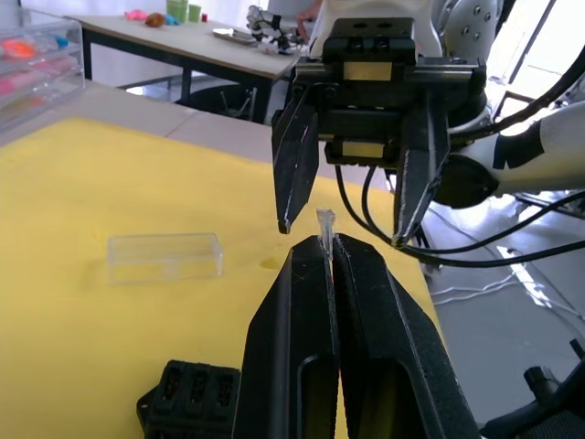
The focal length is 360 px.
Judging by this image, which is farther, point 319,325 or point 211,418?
point 211,418

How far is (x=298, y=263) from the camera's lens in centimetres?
7.7

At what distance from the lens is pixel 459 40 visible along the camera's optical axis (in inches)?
9.02

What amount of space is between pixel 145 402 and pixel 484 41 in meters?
0.307

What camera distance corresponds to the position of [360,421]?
6.3cm

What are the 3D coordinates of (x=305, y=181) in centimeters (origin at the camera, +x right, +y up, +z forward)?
(0.5, 1.5, 14.6)

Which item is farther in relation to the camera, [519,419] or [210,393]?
[519,419]

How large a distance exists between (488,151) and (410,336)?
287 millimetres

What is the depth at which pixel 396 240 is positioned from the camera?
11.2 centimetres

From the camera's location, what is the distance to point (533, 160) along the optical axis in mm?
284

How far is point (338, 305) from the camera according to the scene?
75 millimetres

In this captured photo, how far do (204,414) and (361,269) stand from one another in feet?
0.511

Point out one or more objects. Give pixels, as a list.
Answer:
- clear cover (164,256)
- clear small fuse (324,225)

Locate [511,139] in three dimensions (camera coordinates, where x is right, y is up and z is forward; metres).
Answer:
(0.181, 0.064, 0.293)

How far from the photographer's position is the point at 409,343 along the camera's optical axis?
0.199ft

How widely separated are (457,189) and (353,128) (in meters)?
0.186

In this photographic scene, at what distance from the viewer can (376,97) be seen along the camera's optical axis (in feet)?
0.509

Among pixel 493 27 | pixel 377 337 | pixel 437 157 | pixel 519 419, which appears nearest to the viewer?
pixel 377 337
